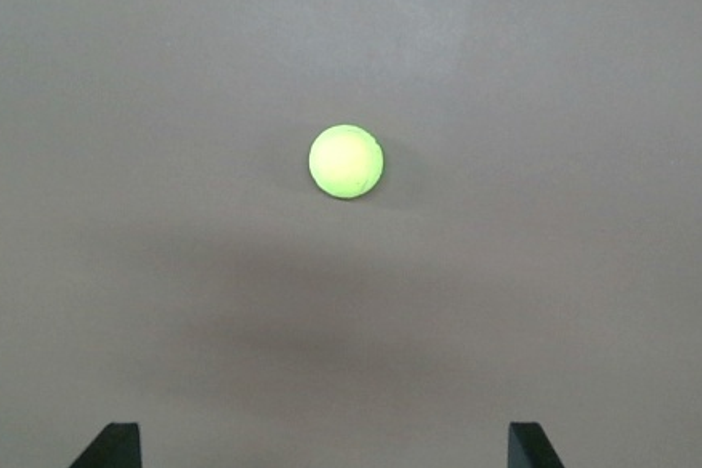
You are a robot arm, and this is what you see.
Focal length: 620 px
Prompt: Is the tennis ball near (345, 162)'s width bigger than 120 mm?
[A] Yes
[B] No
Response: [B] No

